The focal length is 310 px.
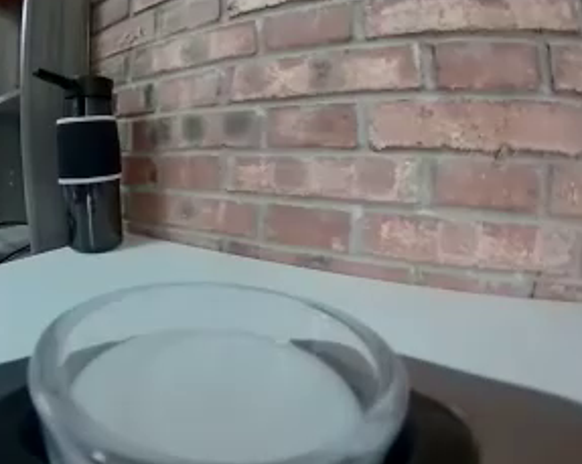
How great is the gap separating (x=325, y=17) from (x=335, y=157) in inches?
6.28

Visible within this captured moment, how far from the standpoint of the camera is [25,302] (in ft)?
0.748

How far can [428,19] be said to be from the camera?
27.2 cm

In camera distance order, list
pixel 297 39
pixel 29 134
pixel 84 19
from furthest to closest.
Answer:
pixel 84 19 > pixel 29 134 > pixel 297 39

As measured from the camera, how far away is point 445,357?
0.748 ft

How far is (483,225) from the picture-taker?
0.307 meters

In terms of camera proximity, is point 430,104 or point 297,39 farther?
point 297,39

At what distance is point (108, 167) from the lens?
0.353 meters

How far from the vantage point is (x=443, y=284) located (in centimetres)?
33.4

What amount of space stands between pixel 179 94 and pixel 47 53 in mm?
254

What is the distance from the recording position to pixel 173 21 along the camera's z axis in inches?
14.27

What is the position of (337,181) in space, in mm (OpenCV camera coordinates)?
(53, -56, 347)

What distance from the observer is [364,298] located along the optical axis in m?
0.316

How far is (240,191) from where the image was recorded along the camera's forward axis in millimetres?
391

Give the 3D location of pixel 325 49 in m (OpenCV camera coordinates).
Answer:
(0.047, -0.200, 0.313)

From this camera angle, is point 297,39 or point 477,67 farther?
point 297,39

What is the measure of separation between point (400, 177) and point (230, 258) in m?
0.228

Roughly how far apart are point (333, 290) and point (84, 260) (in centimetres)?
31.2

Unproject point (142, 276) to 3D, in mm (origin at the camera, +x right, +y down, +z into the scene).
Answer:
(-167, 55, 325)

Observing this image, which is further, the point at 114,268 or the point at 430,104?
the point at 114,268

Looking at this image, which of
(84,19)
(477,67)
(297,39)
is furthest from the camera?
(84,19)

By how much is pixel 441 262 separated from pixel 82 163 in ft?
1.451

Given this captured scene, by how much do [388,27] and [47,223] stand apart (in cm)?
56.3
